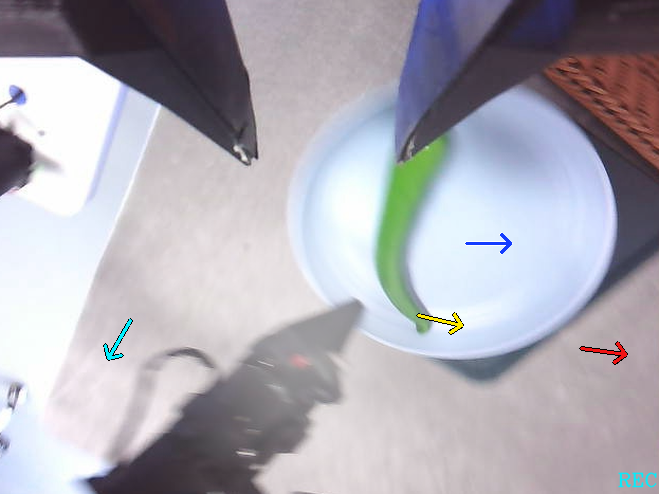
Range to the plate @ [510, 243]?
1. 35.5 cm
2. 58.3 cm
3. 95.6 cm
1
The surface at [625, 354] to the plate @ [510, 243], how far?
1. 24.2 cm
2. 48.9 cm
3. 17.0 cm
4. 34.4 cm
1
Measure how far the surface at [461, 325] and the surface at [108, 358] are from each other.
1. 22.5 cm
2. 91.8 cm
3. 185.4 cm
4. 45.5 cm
4
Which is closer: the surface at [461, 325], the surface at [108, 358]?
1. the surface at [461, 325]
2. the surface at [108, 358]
1
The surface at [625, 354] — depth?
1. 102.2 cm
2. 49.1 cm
2
